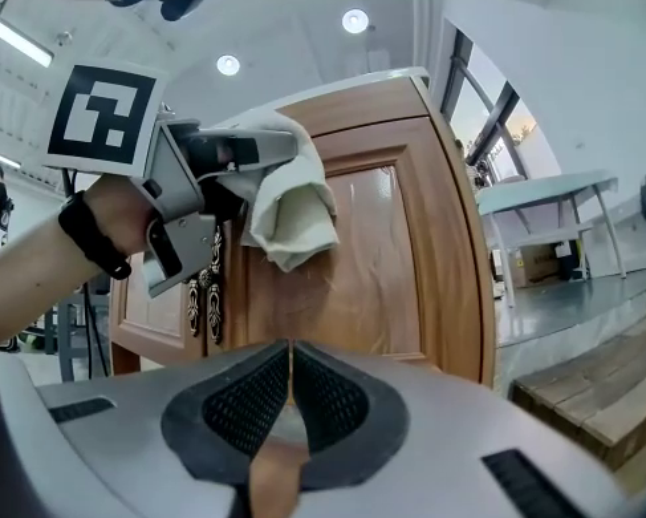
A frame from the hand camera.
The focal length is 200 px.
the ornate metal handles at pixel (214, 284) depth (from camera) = 9 in
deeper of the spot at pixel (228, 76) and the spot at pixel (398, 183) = The spot at pixel (228, 76)
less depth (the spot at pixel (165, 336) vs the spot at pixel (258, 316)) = The spot at pixel (258, 316)
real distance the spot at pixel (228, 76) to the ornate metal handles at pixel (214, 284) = 263 in
